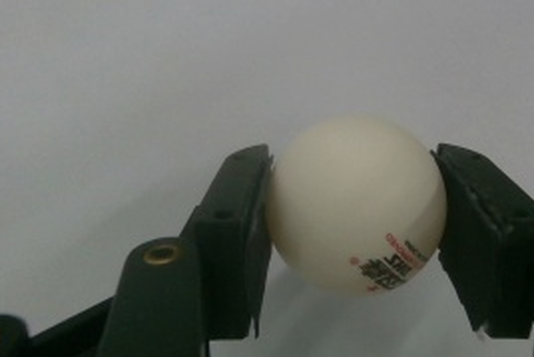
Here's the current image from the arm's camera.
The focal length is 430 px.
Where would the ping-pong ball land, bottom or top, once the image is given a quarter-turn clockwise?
Bottom
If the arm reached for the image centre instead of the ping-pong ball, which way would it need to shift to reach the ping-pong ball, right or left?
Right
